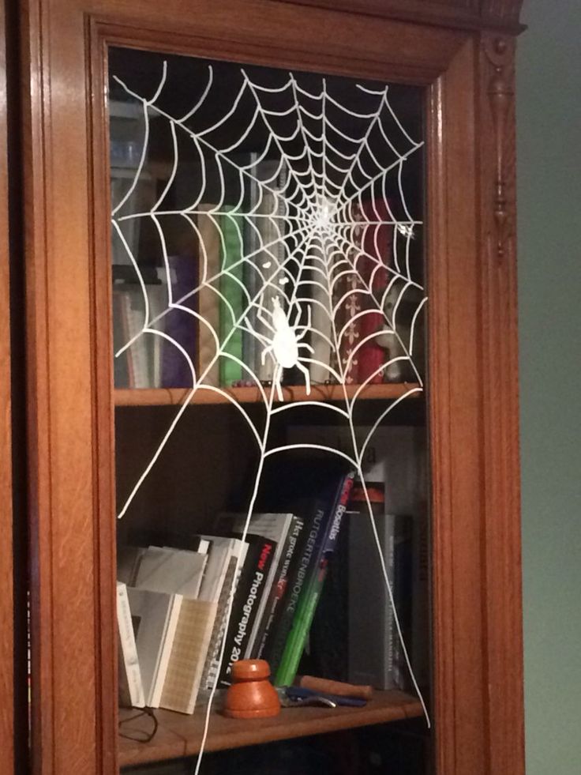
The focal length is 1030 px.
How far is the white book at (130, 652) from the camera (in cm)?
106.2
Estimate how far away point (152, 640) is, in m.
1.102
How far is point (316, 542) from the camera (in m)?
1.192
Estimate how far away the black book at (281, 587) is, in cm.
120.1
